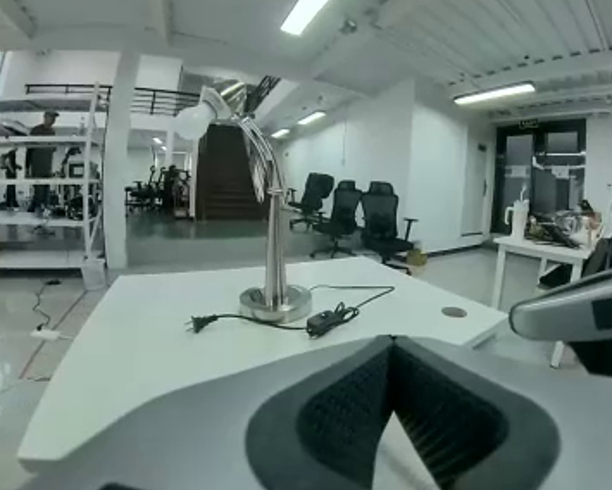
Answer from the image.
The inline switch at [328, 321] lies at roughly 0.45 m from the camera.
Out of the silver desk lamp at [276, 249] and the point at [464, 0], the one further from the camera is the point at [464, 0].
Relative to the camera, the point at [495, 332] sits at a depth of 0.43 m.
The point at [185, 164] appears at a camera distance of 7.29 m.
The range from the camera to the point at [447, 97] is 3.36 m.
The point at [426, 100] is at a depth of 3.22 m.
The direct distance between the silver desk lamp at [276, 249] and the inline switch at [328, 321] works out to 0.18 m.
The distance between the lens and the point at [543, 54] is 1.69 m.
